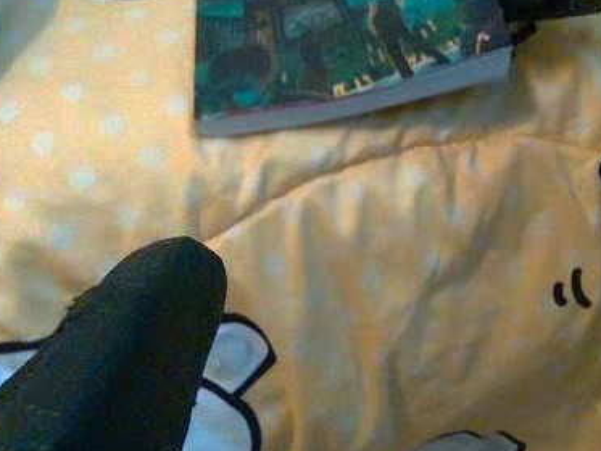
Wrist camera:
[request] Kindly provide the distance between pixel (97, 58) and pixel (384, 316). Report lengths in inches. A rough figure will do.
[reply] 7
[request] Not the pixel distance, the real one: how far is pixel (556, 417) from pixel (485, 8)? Report lengths in inches. A rough figure will do.
[reply] 11
[request] How far into the scene is pixel (485, 8), counting from the camera? Report lengths in inches. A rough figure will do.
[reply] 11
